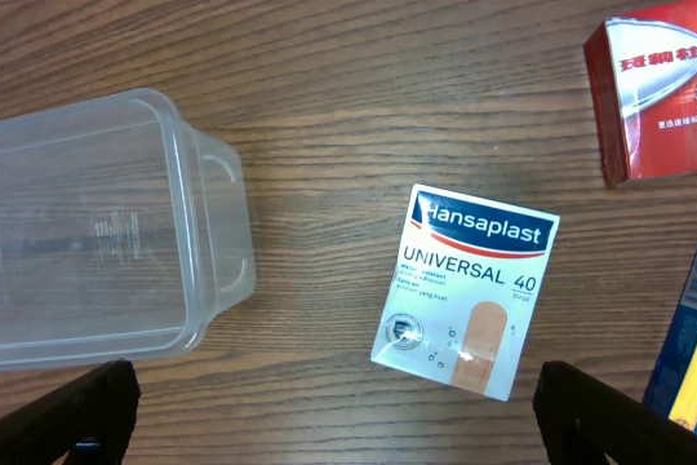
Q1. Tell me whether the red box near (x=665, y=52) is left or right of the end effector.
A1. right

Q2. Compute the up-down displacement of the red box from the gripper's pointing axis in the gripper frame. In inches, please. Number only. Count up as positive.
A2. 2.6

Q3. Depth reading at the red box, in inches? Number only.
A3. 8.3

